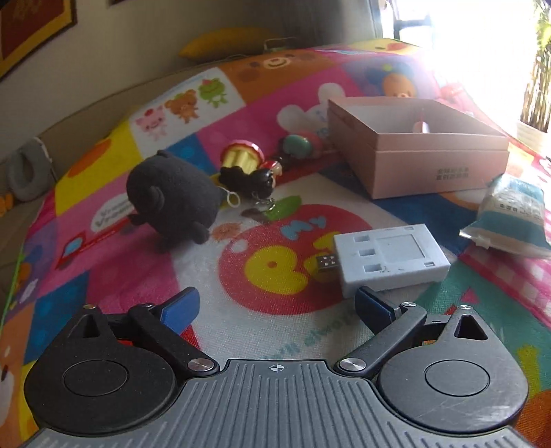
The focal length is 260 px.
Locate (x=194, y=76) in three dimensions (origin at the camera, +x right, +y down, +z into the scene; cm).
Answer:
(-15.6, -28.4, 41.3)

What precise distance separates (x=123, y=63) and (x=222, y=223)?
1205 millimetres

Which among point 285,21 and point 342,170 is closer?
point 342,170

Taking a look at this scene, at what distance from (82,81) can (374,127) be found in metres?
1.34

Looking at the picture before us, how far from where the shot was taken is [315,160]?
346 mm

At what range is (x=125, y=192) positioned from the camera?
347 millimetres

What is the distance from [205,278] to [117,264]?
110mm

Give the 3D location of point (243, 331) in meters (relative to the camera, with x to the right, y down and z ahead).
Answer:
(-0.021, 0.065, 0.150)

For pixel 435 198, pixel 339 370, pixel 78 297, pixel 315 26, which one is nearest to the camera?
pixel 339 370

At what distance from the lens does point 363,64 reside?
1.331 feet

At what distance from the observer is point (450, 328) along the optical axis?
70 millimetres

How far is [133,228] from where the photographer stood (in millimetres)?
274

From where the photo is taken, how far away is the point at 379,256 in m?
0.16

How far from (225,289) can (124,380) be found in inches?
5.20

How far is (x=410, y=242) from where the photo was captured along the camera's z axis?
165 mm

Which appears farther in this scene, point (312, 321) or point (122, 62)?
point (122, 62)

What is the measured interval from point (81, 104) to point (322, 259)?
4.555 ft

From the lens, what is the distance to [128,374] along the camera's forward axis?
0.166ft

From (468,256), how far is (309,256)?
134 millimetres

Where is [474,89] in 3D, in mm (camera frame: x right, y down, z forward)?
(531, -367, 460)

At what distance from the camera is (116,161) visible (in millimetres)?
360

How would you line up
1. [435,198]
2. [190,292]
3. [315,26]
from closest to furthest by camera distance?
[190,292] → [435,198] → [315,26]

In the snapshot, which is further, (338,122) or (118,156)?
(118,156)
